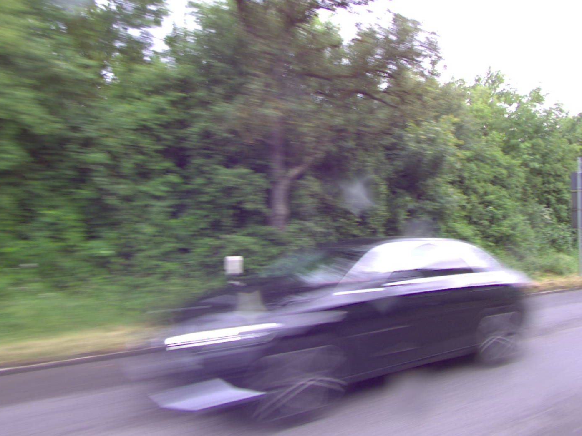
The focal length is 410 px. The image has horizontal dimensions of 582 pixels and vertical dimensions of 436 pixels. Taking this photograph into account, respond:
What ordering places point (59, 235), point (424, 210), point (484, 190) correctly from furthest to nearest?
point (484, 190), point (424, 210), point (59, 235)

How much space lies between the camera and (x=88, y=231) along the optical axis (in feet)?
29.3

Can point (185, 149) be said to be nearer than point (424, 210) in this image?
Yes

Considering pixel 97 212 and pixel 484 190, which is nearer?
pixel 97 212

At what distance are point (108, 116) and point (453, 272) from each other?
7.59 meters

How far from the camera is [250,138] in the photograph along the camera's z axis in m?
9.17

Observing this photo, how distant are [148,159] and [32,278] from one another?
12.8 ft

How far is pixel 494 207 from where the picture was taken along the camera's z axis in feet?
57.0

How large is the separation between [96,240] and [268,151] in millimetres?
4392

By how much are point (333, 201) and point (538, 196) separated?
13.6 metres

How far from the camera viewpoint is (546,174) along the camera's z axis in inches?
827

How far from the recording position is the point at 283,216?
34.1 feet

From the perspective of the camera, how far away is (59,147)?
881 centimetres

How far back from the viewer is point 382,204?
1381cm

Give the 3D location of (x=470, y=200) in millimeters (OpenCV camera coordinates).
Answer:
(7139, -671, 17103)

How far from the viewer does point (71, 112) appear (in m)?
8.58

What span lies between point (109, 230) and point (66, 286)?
136 centimetres

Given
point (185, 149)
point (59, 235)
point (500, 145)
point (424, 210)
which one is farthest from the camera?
point (500, 145)

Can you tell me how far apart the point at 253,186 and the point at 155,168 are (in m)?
2.40

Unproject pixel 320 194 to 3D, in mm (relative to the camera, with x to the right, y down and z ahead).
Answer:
(881, -707, 12957)

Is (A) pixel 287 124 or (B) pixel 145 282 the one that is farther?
(A) pixel 287 124

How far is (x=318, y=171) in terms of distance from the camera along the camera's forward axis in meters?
13.4

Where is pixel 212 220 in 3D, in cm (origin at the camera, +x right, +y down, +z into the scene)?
(-197, 6, 1013)
